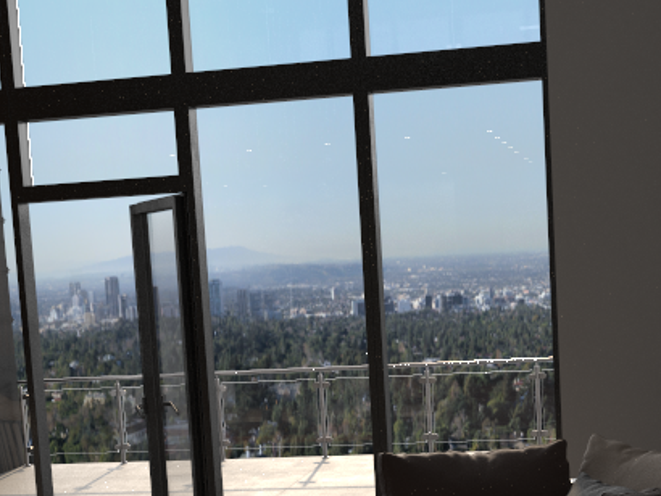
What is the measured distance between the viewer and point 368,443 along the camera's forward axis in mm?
6683

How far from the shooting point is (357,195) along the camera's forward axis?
21.9 ft

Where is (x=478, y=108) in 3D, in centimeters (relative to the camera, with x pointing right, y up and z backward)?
(67, 63, -657)

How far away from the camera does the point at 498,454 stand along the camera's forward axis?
5299 millimetres

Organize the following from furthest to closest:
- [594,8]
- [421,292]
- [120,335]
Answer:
1. [120,335]
2. [421,292]
3. [594,8]

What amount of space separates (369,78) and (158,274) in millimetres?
1598

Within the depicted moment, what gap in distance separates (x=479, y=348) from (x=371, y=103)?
1233 millimetres

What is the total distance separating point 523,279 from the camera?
6528 millimetres

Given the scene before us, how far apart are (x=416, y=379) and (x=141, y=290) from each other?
1.73m

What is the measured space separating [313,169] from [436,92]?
67 cm

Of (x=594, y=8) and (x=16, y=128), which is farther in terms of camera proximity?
(x=16, y=128)

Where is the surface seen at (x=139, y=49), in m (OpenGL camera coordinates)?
(-0.91, 0.93, -6.90)

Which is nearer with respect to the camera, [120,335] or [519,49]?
[519,49]

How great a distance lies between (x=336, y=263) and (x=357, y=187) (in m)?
0.37

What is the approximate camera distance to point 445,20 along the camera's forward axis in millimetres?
6600

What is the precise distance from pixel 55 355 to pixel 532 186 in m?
19.7

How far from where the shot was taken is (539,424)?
6514 millimetres

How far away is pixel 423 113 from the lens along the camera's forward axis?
6.62 metres

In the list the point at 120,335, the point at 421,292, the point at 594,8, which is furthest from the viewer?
the point at 120,335

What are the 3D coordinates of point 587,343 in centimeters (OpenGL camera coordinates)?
(113, -42, -620)

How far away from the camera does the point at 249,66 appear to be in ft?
22.3

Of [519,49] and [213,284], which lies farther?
[213,284]

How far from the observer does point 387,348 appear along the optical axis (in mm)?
6662
